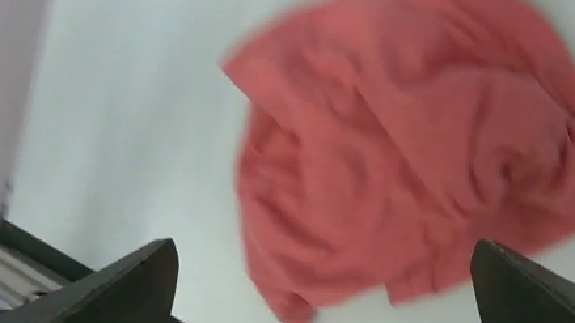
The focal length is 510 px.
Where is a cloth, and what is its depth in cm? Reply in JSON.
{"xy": [421, 123], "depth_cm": 34.1}
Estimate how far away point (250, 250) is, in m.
0.444
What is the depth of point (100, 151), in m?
0.607
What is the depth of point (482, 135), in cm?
33.1
